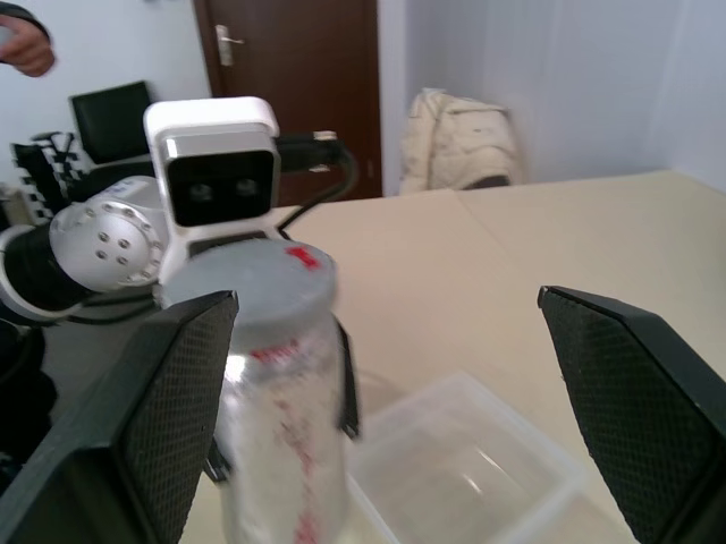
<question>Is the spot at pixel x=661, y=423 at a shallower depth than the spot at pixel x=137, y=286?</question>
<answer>Yes.</answer>
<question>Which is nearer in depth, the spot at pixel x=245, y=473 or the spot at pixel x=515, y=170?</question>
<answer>The spot at pixel x=245, y=473.</answer>
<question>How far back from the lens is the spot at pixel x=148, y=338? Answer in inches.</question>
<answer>2.8 inches.</answer>
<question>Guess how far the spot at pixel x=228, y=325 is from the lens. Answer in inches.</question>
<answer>3.9 inches.</answer>
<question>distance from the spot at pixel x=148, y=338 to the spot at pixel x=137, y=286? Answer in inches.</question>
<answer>8.8 inches.</answer>
